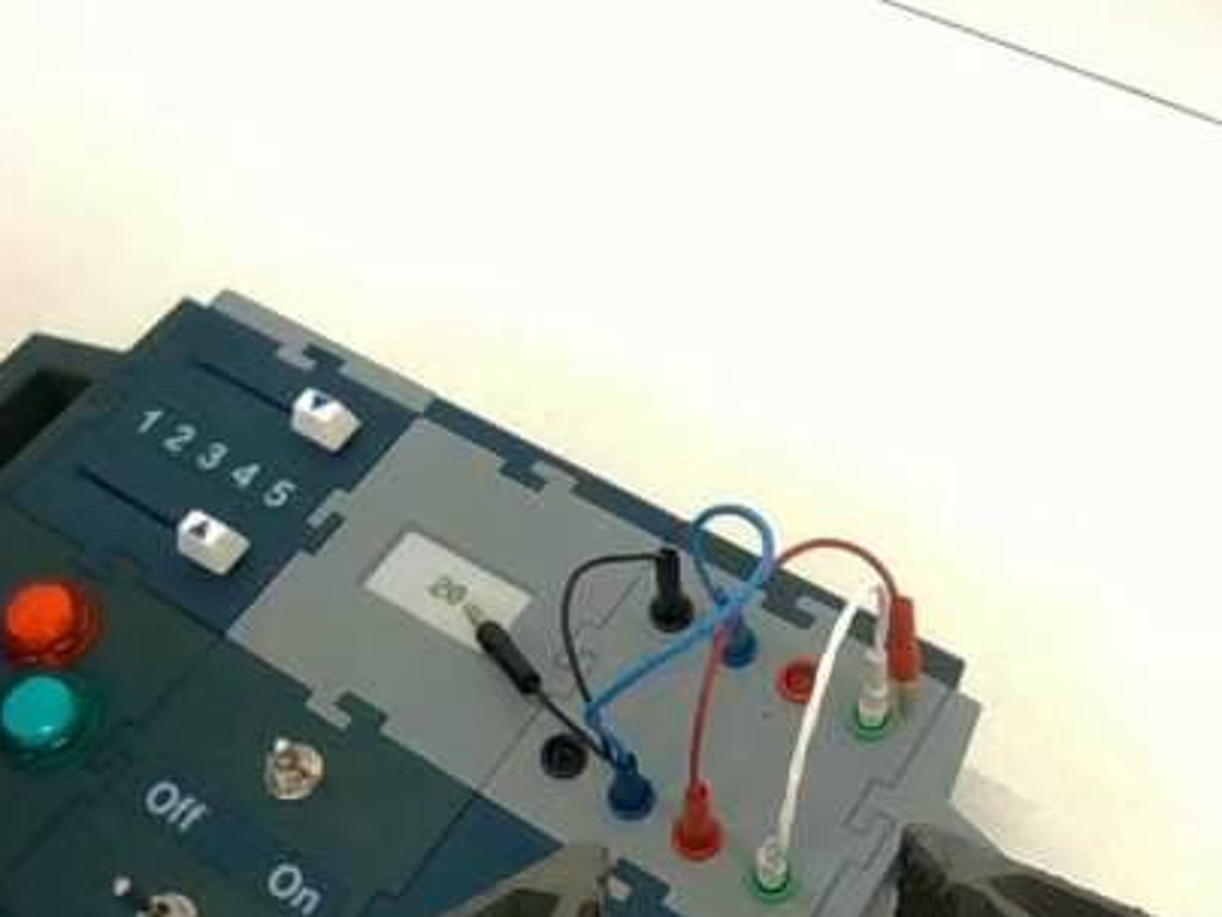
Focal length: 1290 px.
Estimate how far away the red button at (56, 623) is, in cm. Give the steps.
True size ≈ 2.8 cm
Opposite edges: (1, 623), (98, 623)
Size in pixels = 98 - 1 = 97 px
Distance = focal length * true size / size in pixels = 1290 * 2.8 / 97 = 37.2 cm
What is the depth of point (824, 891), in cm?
34.8
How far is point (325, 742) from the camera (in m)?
0.376
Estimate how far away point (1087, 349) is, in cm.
54.4
